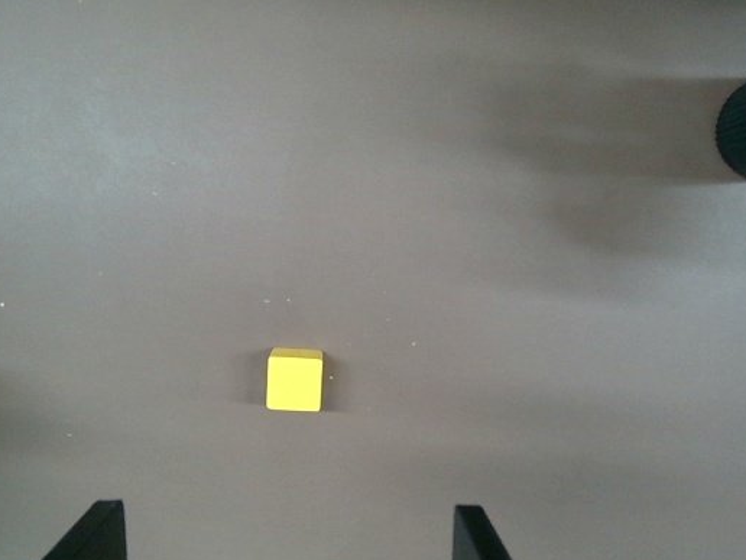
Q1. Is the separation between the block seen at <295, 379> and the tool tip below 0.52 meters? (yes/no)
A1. Yes.

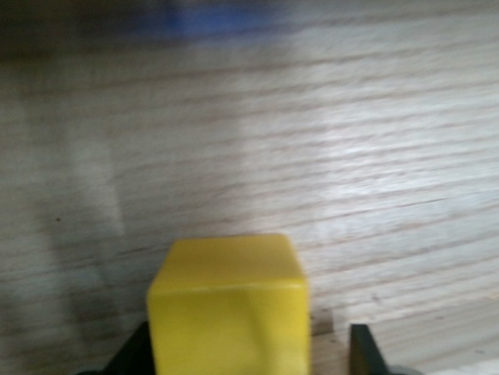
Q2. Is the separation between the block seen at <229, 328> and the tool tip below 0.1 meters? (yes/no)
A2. Yes.

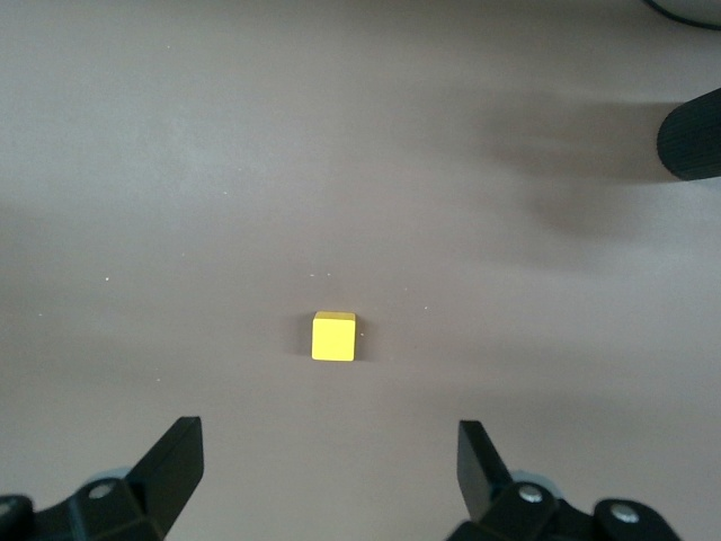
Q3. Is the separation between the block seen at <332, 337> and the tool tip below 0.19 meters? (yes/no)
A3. No.

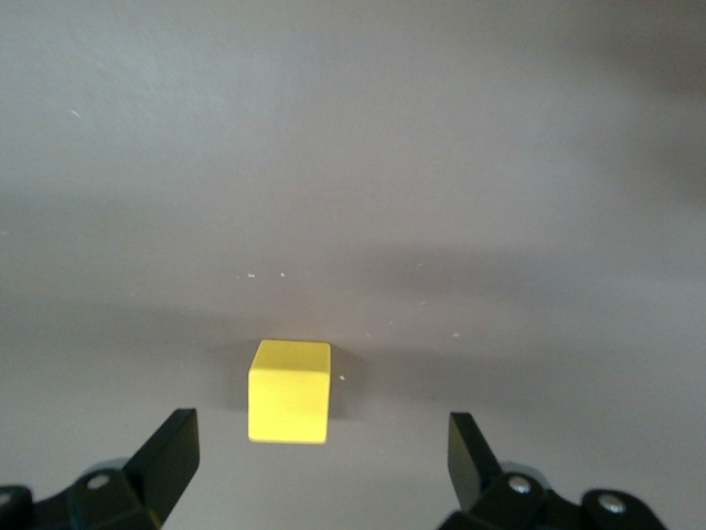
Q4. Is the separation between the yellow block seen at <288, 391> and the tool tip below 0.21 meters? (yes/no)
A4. Yes.

